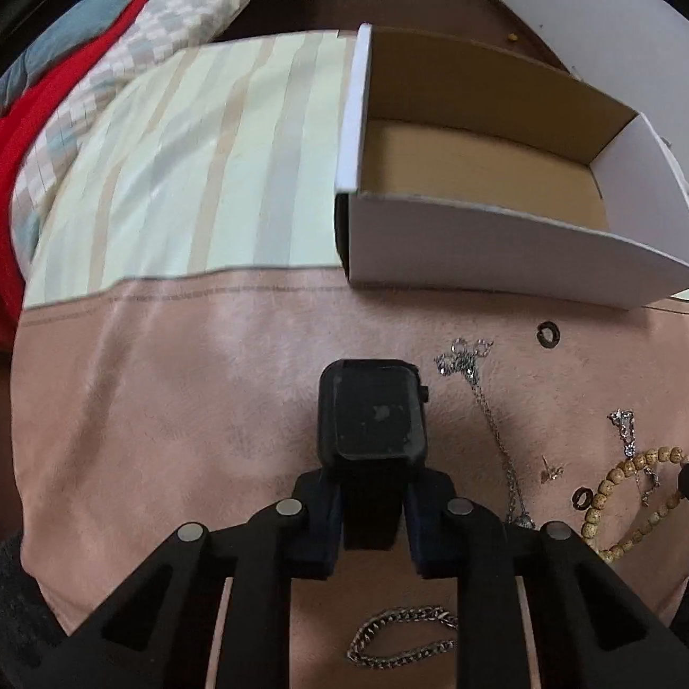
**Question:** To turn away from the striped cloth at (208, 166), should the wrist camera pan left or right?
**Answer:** right

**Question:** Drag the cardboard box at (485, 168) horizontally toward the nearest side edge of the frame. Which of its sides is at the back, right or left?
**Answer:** left

